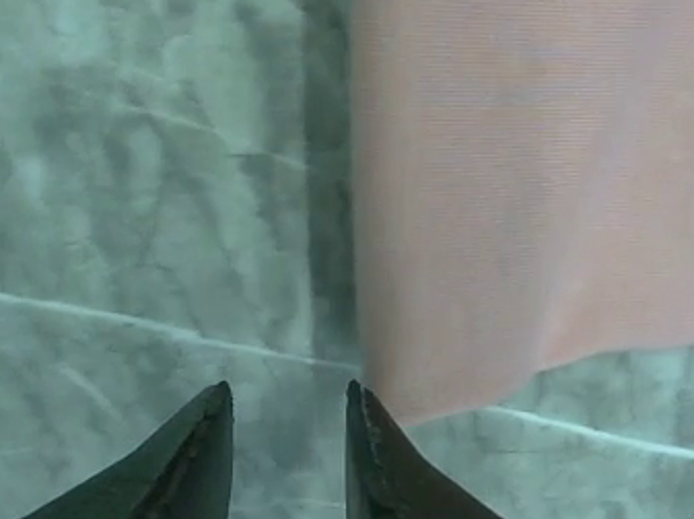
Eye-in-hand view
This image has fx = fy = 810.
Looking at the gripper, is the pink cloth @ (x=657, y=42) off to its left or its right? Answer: Right.
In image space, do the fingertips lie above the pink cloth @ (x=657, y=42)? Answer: No.
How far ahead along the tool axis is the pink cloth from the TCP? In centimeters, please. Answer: ~7.0 cm.
